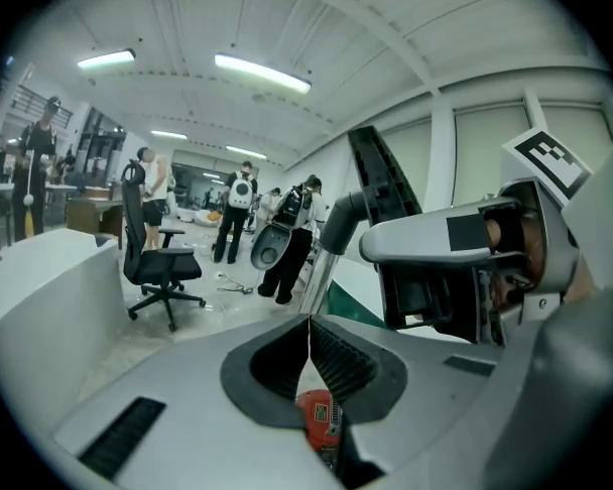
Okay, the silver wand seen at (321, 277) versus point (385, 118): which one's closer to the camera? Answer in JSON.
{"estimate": "silver wand seen at (321, 277)"}
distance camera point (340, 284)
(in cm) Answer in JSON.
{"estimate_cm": 104}
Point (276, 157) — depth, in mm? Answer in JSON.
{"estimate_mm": 4437}
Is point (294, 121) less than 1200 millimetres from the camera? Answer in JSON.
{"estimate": false}
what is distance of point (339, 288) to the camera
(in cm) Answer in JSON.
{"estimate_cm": 103}
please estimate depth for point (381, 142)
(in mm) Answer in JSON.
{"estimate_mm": 164}
